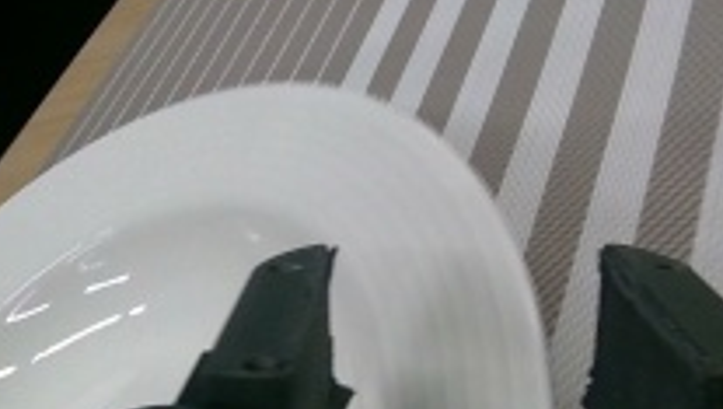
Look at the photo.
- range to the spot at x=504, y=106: 18.9 cm.
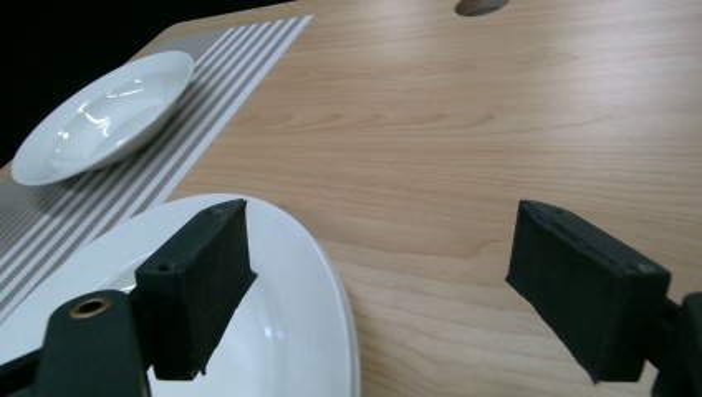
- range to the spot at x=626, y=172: 18.4 cm.
